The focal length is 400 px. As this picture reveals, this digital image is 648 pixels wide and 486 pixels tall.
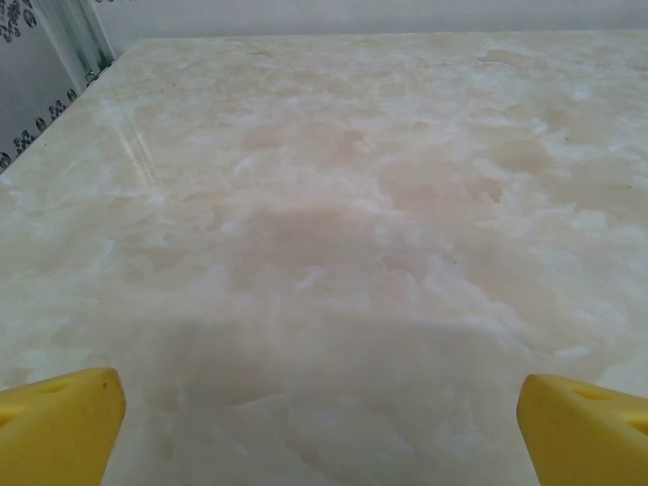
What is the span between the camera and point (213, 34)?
1.376ft

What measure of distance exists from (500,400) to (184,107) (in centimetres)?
29.7

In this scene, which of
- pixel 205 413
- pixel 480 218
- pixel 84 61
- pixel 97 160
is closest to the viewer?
pixel 205 413

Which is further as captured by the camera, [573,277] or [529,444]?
[573,277]

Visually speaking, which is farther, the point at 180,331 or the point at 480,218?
the point at 480,218

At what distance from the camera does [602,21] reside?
1.211ft

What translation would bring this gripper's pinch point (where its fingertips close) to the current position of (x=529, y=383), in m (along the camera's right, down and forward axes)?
(0.048, -0.003, -0.003)

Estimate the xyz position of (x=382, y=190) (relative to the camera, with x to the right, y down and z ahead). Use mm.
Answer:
(38, -33, 236)

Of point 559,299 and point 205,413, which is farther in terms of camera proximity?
point 559,299

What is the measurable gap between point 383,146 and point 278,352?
0.159 meters

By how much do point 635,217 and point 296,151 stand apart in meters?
0.199

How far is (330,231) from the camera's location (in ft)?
0.713

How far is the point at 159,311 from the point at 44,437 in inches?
4.85

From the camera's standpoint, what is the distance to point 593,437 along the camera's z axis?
0.070 meters

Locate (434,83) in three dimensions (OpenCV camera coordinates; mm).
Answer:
(94, -131, 318)

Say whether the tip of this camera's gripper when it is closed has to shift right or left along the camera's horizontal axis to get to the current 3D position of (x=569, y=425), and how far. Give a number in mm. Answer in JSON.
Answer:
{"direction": "right", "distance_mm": 48}

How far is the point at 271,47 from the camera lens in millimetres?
387

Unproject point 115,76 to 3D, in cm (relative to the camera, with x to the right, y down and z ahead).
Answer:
(-18.7, -15.8, 36.7)

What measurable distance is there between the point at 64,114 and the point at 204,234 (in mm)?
204

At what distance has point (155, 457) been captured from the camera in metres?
0.146

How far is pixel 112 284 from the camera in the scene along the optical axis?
0.203 meters

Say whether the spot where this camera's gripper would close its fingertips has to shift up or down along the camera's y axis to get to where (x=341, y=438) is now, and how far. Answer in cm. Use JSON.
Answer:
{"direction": "down", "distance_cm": 3.7}

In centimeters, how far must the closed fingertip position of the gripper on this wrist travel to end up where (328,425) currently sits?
6.6

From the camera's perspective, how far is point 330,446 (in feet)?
0.476

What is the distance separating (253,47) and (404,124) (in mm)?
198

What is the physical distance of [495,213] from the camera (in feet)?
0.717

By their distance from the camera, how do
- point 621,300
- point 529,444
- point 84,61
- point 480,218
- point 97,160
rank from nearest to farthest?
point 529,444
point 621,300
point 480,218
point 97,160
point 84,61
